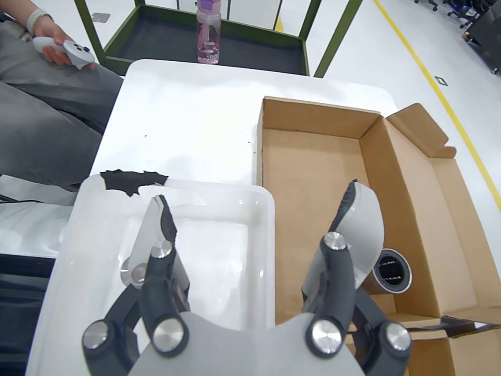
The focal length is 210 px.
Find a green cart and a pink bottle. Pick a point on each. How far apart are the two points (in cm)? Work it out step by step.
Green cart: at (255, 50), depth ≈ 80.0 cm
Pink bottle: at (209, 24), depth ≈ 61.8 cm
Gap in the image plane ≈ 14.2 cm
Depth gap = 80.0 - 61.8 = 18.2 cm
Distance = √(gap in the image plane² + depth gap²) = √(14.2² + 18.2²) = 23.1 cm
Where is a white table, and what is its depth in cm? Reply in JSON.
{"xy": [193, 112], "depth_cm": 39.0}
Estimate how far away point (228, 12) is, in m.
1.515
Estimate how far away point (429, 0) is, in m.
2.812
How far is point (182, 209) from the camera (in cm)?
28.0
